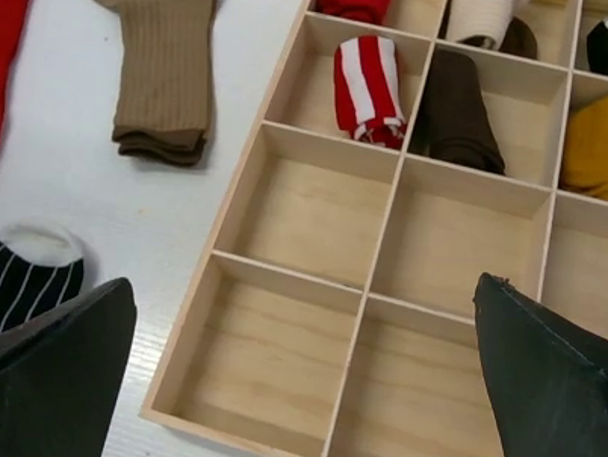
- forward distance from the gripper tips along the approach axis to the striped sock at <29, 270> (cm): 16.7
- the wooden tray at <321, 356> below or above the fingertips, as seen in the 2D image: below
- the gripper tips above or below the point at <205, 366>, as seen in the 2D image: above
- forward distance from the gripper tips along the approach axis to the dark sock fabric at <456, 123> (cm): 25.4
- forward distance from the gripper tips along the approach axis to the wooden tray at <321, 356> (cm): 11.1
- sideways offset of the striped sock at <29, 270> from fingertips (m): left by 0.212
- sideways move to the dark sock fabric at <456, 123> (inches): right by 4.0
